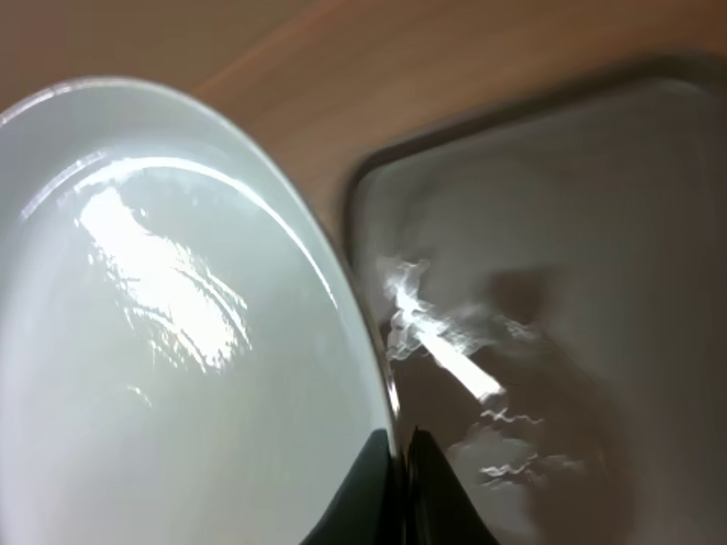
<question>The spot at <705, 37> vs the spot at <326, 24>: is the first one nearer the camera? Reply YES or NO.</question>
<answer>YES</answer>
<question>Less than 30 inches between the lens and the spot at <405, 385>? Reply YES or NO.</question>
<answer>YES</answer>
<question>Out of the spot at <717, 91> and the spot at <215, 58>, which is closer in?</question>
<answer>the spot at <717, 91></answer>
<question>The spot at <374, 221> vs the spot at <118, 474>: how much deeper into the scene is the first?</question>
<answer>11.5 inches</answer>
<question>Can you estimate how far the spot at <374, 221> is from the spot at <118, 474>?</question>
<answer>12.4 inches</answer>
